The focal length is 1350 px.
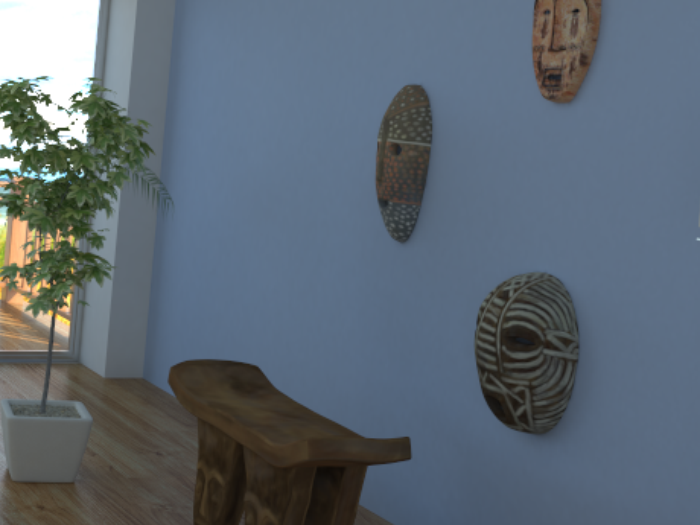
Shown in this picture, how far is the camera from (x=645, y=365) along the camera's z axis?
3.61 metres

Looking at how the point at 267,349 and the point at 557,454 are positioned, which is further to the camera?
the point at 267,349

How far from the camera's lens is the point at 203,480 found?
13.7 feet

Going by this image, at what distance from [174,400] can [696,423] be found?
3.23 m

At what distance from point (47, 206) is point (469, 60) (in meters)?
1.52

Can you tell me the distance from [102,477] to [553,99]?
2107 millimetres

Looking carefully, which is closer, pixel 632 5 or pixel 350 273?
pixel 632 5

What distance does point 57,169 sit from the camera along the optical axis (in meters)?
4.54

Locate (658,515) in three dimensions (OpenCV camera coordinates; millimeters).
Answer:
(772, 633, 3560)

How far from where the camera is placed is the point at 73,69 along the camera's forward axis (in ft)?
22.0

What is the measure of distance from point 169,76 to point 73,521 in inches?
112

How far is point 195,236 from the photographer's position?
20.2 feet

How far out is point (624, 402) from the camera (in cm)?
367

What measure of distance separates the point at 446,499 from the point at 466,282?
69 cm

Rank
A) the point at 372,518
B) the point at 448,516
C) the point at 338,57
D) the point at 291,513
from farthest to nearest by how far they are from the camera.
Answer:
1. the point at 338,57
2. the point at 372,518
3. the point at 448,516
4. the point at 291,513

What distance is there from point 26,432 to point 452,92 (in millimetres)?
1834

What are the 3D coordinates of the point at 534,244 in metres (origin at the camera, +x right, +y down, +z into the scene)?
(0.54, -0.06, 4.01)

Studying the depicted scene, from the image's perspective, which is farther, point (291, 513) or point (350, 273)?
point (350, 273)

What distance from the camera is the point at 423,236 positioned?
14.8 ft

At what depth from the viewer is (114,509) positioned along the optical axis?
4.44 metres

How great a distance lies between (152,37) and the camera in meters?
6.46

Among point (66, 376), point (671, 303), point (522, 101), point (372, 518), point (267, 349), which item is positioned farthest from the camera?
point (66, 376)

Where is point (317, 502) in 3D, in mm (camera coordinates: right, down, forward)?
(-97, 680, 3907)
